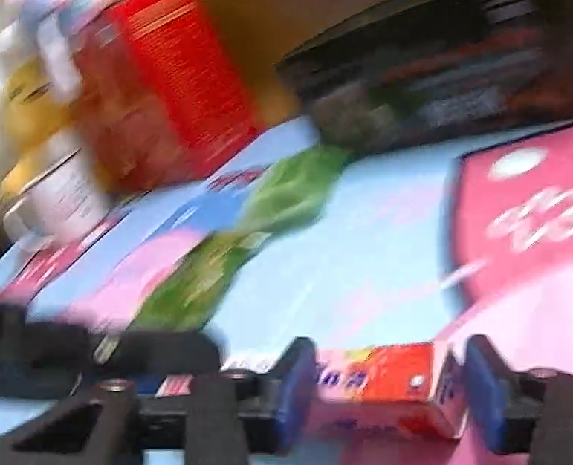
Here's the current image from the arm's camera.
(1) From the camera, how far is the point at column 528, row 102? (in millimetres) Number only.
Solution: 273
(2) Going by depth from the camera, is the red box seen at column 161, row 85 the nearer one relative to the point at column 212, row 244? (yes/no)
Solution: no
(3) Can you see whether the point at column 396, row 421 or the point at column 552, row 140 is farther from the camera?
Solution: point at column 552, row 140
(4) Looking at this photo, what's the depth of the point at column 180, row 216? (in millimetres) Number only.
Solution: 471
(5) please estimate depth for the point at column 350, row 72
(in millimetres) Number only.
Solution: 334
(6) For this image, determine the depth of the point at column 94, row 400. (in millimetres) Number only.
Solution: 88
